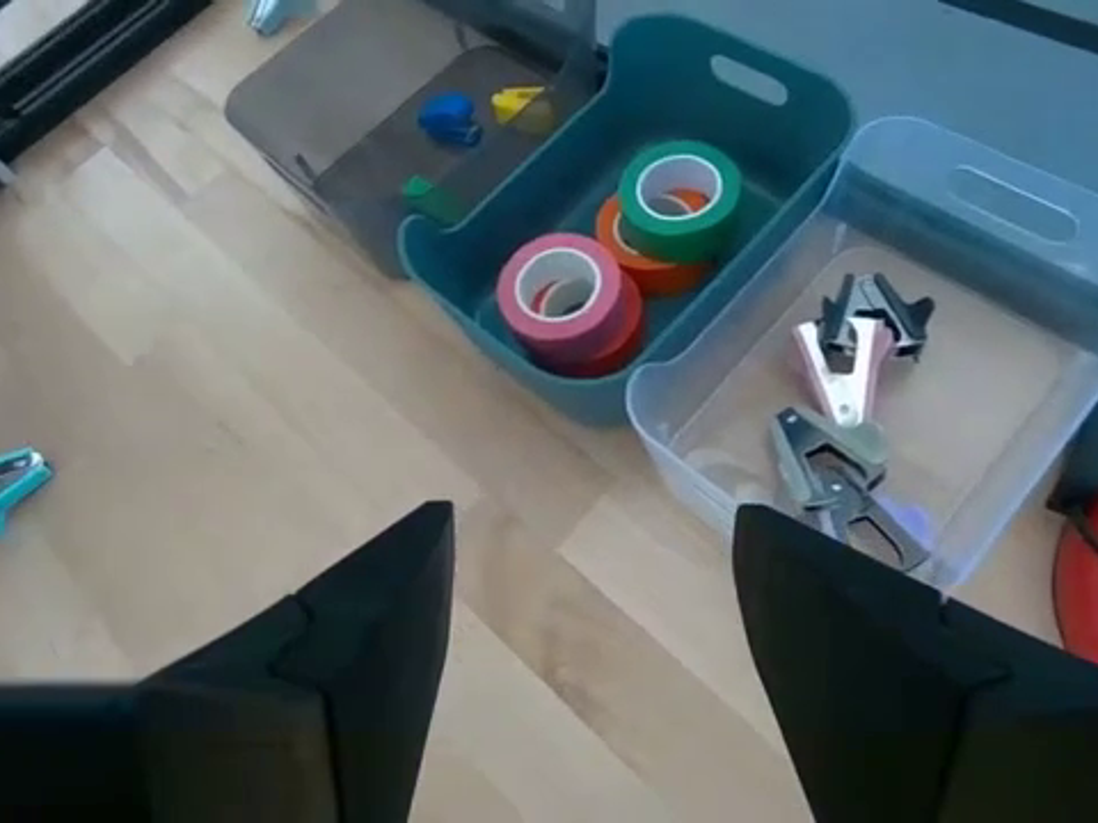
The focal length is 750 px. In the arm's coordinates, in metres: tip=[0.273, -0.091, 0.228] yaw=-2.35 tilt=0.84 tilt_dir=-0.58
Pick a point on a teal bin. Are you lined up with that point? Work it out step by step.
Teal bin: pixel (765, 115)
Where the gripper would land, going straight down: (675, 693)
Error right in the picture ~ 0.072 m
Error up in the picture ~ 0.278 m
Picture right, in the arm's axes = (cos(yaw), sin(yaw)) = (cos(-2.35), sin(-2.35)) = (-0.703, -0.711)
Picture up, in the arm's axes = (-sin(yaw), cos(yaw)) = (0.711, -0.703)
Move = error right * picture right + error up * picture up = 0.072 * (-0.703, -0.711) + 0.278 * (0.711, -0.703) = (0.147, -0.247) m
Target = tip + move = (0.273, -0.091) + (0.147, -0.247) = (0.420, -0.338) m
Length of the move = sqrt(0.147**2 + (-0.247)**2) = 0.287 m
Lined up (within 0.02 m)? 0.287 >= 0.02, so no
